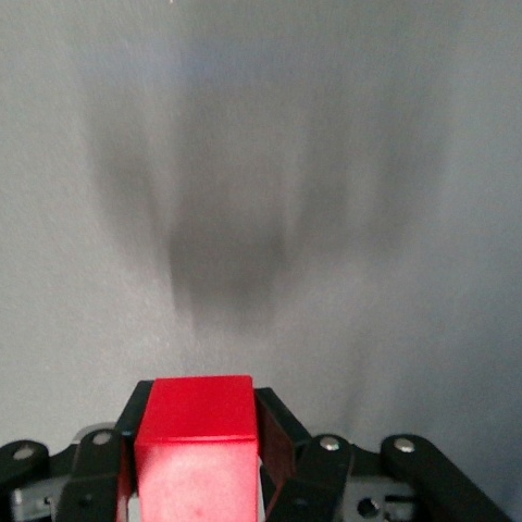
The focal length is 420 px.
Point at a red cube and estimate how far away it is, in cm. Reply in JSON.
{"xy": [196, 442], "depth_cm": 11.4}
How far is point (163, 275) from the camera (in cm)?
18.8
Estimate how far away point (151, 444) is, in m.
0.11
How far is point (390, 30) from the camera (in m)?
0.16
